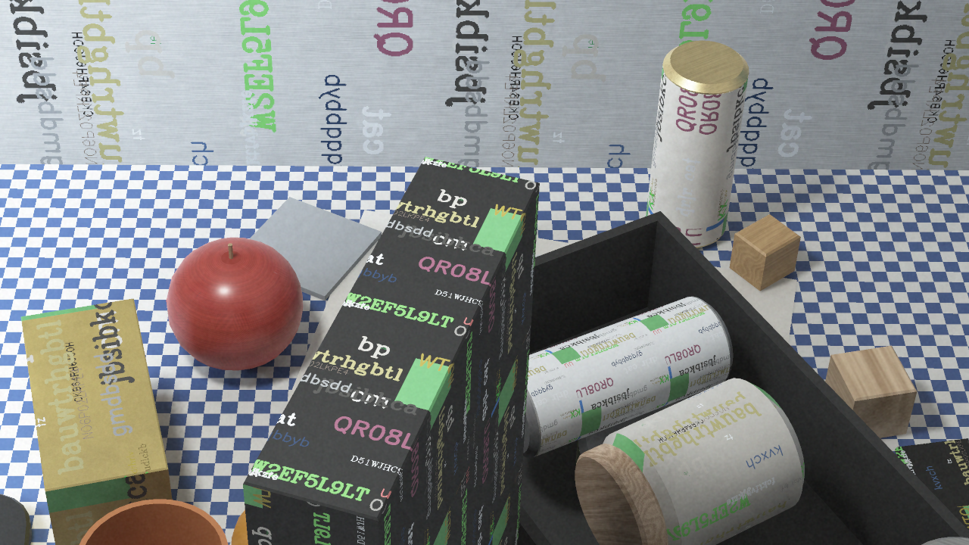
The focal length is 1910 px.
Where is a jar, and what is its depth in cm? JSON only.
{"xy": [693, 471], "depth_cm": 96.9}
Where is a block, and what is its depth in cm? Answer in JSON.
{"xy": [764, 252], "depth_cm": 119.9}
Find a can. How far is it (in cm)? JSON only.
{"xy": [697, 138], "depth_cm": 118.1}
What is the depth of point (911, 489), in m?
1.003
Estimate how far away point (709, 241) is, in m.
1.243
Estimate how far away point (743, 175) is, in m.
1.306
